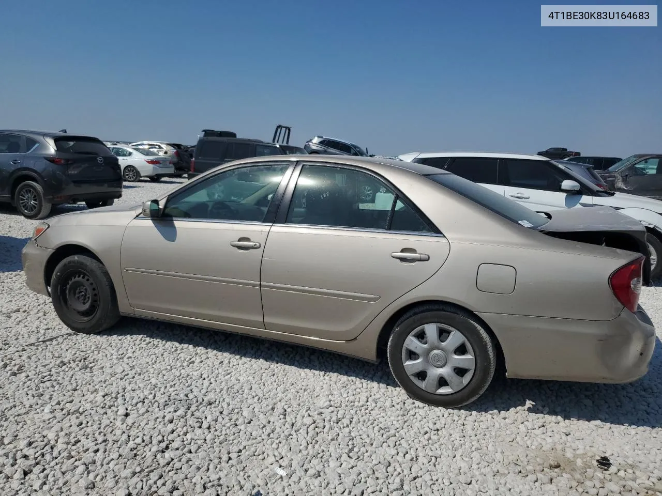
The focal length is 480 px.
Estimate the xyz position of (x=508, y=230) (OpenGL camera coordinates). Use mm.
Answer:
(1082, 106, -2920)

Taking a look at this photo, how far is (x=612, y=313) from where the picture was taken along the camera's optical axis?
8.87 ft

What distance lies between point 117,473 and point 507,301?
2310 mm

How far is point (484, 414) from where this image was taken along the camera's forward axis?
3.07 metres

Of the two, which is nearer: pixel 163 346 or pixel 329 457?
pixel 329 457

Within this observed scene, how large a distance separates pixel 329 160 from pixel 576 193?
195 inches

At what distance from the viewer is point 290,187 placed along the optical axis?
351 centimetres

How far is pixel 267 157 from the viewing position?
147 inches

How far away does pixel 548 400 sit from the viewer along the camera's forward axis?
3.28 metres

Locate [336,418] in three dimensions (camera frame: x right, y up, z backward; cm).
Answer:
(4, -107, -300)

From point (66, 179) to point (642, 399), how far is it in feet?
32.5

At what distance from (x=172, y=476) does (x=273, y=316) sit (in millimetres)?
1267

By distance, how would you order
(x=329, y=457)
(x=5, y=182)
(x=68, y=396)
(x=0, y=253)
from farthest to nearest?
(x=5, y=182) > (x=0, y=253) > (x=68, y=396) > (x=329, y=457)

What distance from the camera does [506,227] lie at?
2.94 m

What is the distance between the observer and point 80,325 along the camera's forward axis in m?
4.07

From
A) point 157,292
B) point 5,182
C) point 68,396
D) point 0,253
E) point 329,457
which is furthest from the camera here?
point 5,182

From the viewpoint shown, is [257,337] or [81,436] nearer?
[81,436]

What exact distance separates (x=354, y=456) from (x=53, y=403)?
6.36 ft

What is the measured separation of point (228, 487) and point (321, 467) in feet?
1.61

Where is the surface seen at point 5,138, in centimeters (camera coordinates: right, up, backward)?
(-661, 224, -975)

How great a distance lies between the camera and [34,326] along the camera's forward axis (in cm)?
425

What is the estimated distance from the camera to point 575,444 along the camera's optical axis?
9.18 ft

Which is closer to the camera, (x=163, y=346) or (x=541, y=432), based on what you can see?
(x=541, y=432)
